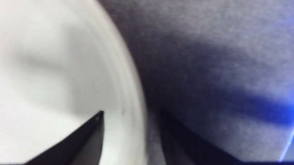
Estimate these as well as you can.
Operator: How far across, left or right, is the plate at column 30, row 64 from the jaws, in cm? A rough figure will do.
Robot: It's 7 cm to the left.
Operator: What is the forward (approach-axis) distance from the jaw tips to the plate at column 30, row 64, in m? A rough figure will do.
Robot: About 0.03 m.
